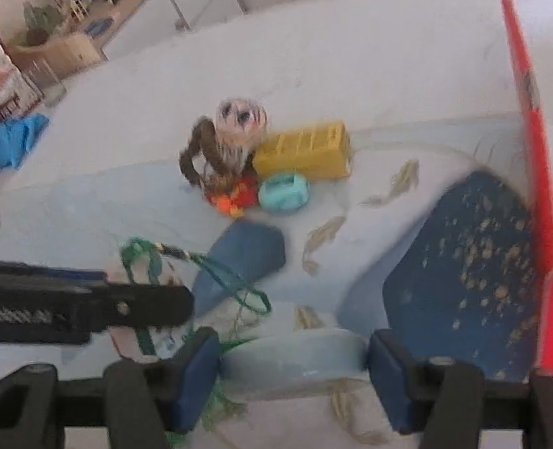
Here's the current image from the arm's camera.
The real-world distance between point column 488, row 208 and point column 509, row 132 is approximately 7.6 cm.
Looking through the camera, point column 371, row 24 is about 51.9 cm away.
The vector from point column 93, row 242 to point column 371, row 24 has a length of 38.3 cm.
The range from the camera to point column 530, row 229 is 27.6 cm.
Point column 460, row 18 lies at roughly 45.8 cm from the camera.
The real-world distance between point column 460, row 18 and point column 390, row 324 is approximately 35.2 cm.
